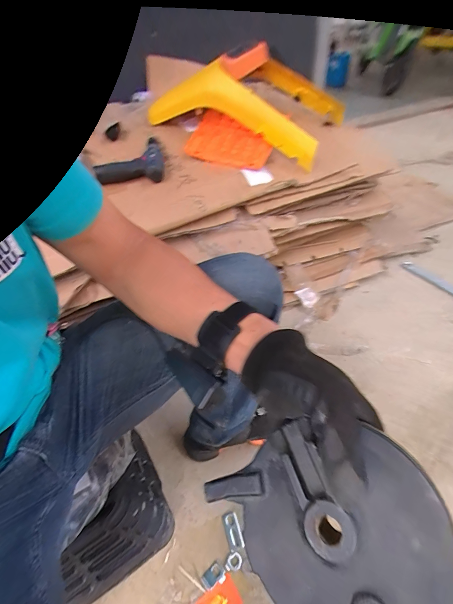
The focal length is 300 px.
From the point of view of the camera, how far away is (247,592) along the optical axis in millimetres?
507

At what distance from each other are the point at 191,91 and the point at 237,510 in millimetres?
1221

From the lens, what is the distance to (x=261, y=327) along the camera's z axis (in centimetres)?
26.8

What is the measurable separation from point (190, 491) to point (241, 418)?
0.741 feet

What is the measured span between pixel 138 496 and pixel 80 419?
0.704 ft

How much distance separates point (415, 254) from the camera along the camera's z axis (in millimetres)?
1082

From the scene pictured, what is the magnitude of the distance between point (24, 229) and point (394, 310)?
3.131ft

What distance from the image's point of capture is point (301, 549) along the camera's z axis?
19.1 centimetres

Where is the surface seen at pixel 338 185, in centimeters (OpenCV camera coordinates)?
(33.5, -34.9, 88.8)

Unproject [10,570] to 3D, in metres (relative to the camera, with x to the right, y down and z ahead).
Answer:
(-0.209, 0.260, 0.287)

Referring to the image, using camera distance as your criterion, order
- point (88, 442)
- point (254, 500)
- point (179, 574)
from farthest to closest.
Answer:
point (179, 574), point (88, 442), point (254, 500)

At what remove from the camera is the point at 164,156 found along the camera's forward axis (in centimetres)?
91.5

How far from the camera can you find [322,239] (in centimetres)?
97.1

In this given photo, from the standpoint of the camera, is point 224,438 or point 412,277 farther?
point 412,277

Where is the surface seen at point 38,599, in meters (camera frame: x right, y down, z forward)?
(-0.178, 0.283, 0.282)

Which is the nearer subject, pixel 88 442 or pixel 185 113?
pixel 88 442

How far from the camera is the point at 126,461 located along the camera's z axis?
49.9 cm

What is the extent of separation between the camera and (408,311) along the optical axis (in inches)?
35.70

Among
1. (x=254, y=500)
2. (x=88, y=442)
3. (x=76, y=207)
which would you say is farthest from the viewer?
(x=88, y=442)

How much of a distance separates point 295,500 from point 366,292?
0.87 m

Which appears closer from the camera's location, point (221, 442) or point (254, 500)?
point (254, 500)

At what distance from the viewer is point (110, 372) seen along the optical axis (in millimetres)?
389

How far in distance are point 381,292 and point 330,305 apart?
6.52 inches
